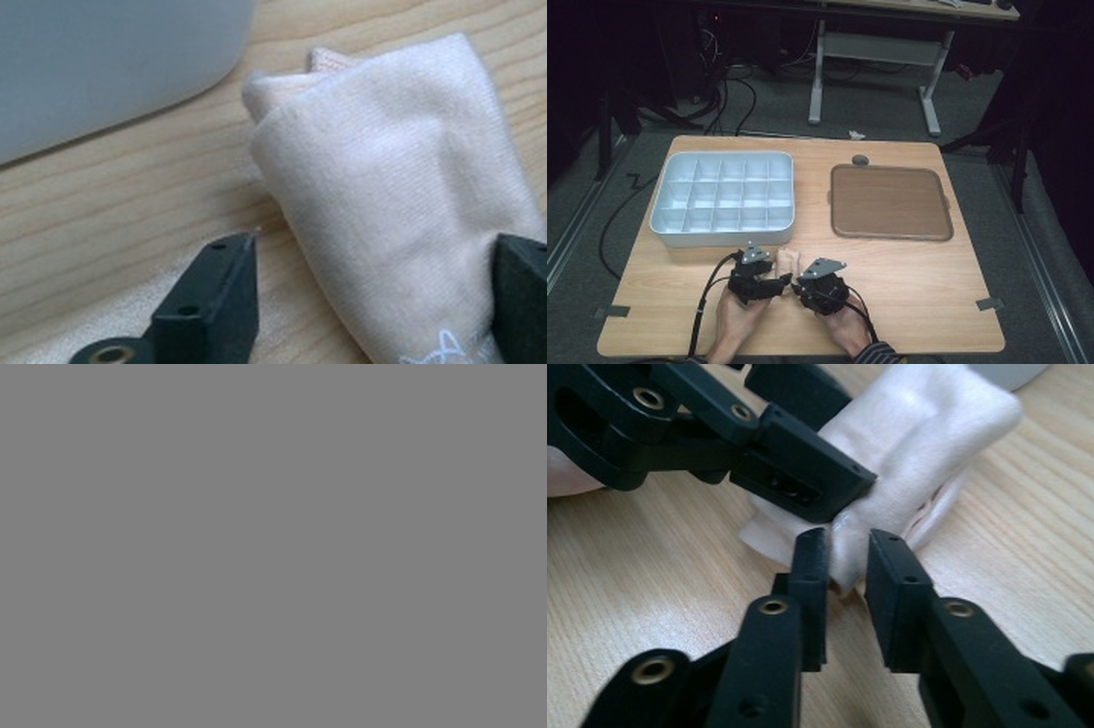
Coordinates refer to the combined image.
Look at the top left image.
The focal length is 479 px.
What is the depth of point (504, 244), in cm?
8.8
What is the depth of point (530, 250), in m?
0.08
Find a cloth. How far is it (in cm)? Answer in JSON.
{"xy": [392, 178], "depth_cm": 9.6}
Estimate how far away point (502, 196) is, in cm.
9.3
